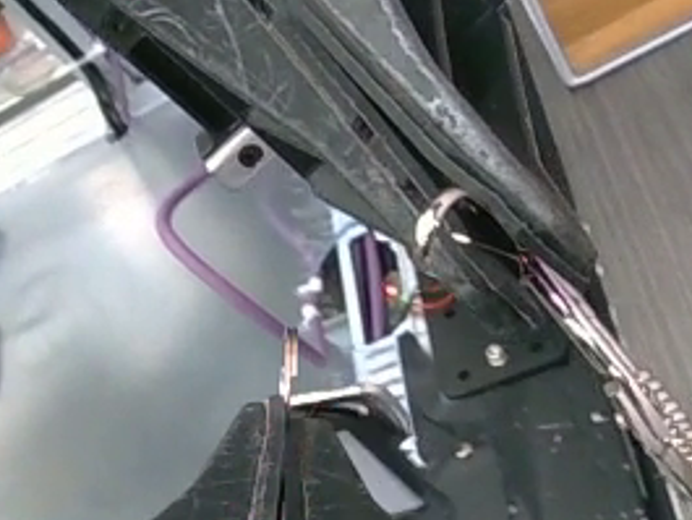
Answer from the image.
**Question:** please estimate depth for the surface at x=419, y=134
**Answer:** 16.5 centimetres

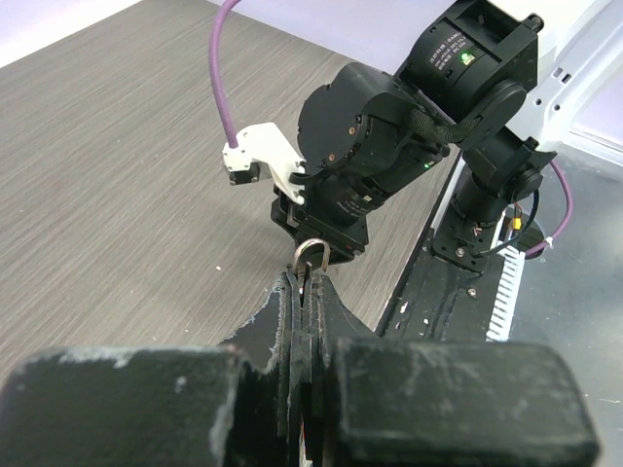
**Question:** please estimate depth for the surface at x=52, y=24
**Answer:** 67.0 centimetres

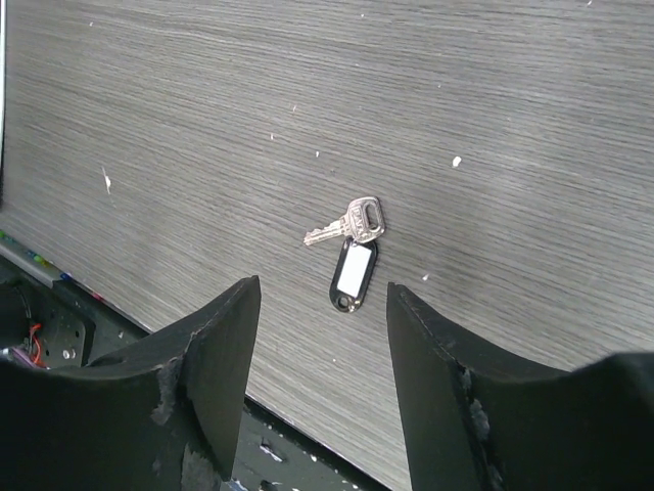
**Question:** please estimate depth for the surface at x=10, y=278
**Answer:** 38.7 centimetres

